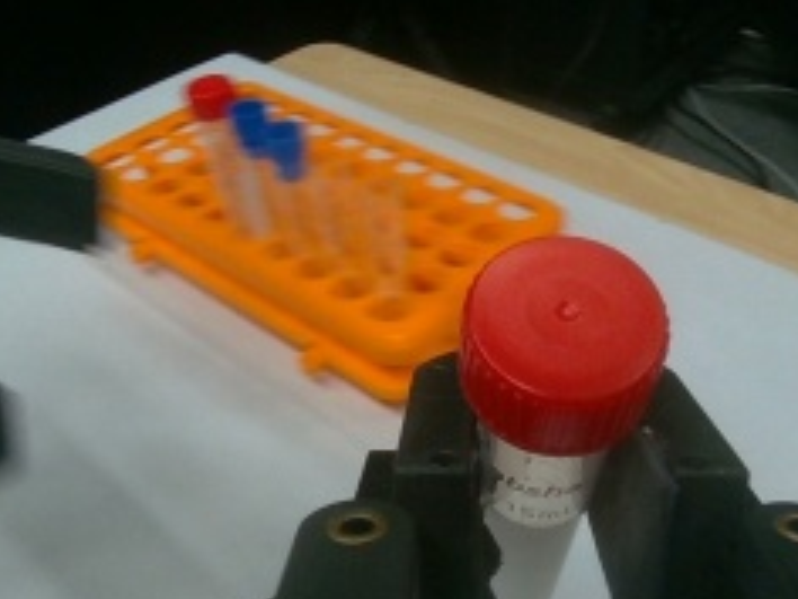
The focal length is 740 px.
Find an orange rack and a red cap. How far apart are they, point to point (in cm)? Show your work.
Orange rack: at (370, 326), depth ≈ 29.6 cm
Red cap: at (562, 316), depth ≈ 7.9 cm
Offset across the image ≈ 5.0 cm
Depth offset = 29.6 − 7.9 = 21.7 cm
Straight-line distance = √(offset across the image² + depth offset²) = √(5.0² + 21.7²) = 22.3 cm
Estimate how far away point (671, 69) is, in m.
1.733
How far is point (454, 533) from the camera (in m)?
0.076
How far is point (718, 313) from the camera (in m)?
0.366
